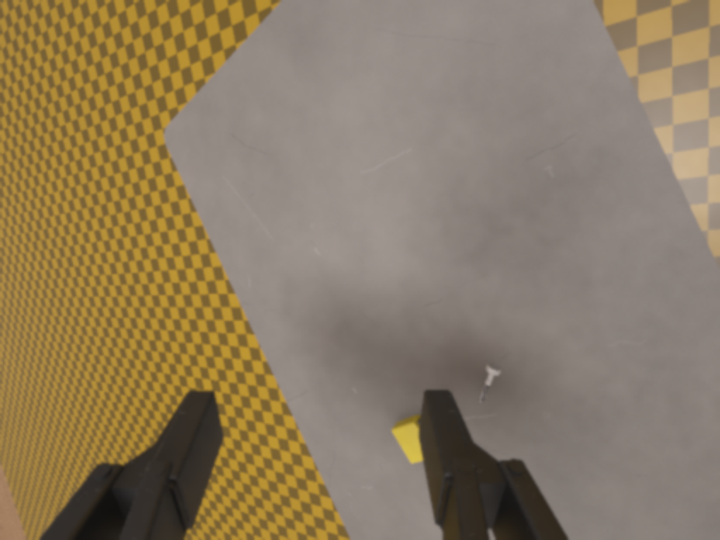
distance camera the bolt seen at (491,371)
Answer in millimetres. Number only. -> 196
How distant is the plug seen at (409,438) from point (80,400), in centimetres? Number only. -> 42.5
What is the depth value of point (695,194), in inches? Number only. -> 6.0
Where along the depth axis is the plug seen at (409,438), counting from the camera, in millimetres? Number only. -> 226
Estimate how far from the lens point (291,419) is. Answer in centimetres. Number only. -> 28.8
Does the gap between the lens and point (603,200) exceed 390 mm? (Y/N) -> N
